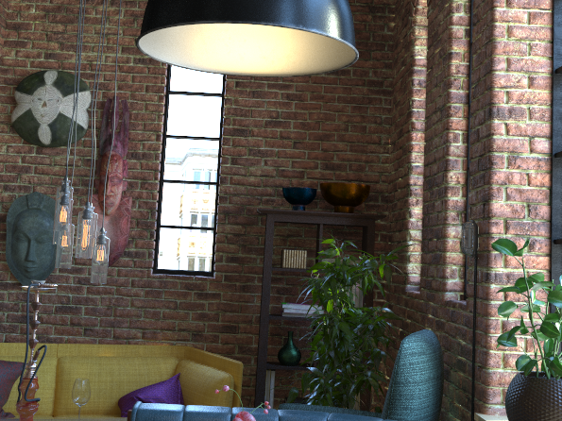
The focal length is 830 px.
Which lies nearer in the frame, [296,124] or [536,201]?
[536,201]

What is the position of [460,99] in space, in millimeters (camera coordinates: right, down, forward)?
(881, -546, 4077)

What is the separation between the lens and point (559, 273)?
3308 mm

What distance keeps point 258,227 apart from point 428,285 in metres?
1.59

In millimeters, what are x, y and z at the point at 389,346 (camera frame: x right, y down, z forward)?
(694, 865, 5403)

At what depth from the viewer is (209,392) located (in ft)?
16.0

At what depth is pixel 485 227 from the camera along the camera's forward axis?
335 cm

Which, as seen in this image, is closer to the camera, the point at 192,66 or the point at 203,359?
the point at 192,66

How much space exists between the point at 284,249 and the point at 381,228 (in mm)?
751

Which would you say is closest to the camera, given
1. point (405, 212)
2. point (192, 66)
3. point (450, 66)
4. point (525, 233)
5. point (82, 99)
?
point (192, 66)

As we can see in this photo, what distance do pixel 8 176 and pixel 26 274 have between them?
0.67 metres

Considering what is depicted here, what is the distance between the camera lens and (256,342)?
5.57 metres

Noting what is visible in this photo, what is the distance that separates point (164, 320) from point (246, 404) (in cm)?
77

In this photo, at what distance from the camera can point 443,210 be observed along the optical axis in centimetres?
408

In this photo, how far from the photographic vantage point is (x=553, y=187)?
332 cm

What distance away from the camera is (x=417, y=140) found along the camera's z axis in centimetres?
500

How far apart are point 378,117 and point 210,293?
64.7 inches

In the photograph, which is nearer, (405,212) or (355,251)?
(405,212)

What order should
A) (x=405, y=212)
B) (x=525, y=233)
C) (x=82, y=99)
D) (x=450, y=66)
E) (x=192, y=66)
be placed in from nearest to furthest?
(x=192, y=66) < (x=525, y=233) < (x=450, y=66) < (x=405, y=212) < (x=82, y=99)

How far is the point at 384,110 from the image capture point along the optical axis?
224 inches

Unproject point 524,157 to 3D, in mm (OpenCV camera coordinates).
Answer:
(974, -215, 3338)

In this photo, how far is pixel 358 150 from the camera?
18.6 feet

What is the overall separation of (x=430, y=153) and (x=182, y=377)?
2.08 m
